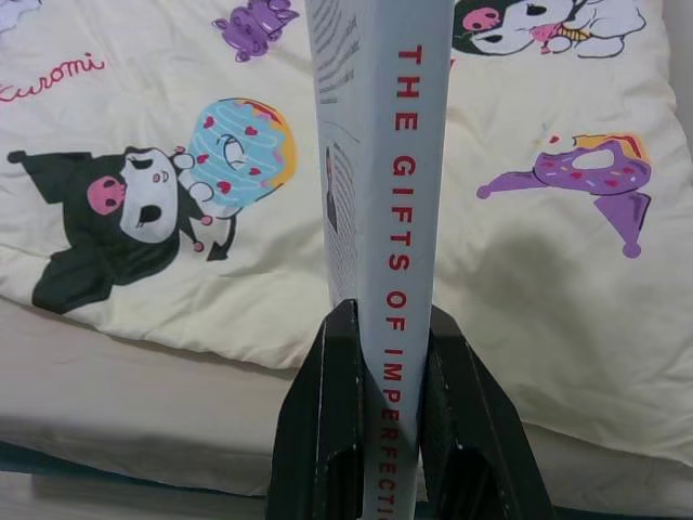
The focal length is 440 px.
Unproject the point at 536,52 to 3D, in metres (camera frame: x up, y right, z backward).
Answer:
(0.203, 0.185, -0.436)

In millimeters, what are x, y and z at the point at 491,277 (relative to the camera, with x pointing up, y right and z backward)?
(-15, 109, -341)

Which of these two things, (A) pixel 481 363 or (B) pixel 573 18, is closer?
(A) pixel 481 363

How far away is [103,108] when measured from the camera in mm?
483

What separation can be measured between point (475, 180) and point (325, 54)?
282 millimetres

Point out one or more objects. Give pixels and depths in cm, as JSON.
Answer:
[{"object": "grey book", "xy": [386, 163], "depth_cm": 6.9}]

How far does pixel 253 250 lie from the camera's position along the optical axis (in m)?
0.39

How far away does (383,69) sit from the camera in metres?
0.07

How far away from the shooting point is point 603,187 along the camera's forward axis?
0.34 m

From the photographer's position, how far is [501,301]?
0.34 metres

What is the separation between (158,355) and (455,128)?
0.34m

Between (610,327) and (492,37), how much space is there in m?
0.32

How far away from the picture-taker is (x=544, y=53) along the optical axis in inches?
17.04

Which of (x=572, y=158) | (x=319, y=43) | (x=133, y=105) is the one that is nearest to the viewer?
(x=319, y=43)

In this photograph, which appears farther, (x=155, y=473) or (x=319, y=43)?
(x=155, y=473)

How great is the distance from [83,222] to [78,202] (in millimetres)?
22

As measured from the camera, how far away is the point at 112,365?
39.1 cm

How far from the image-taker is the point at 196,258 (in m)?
0.40
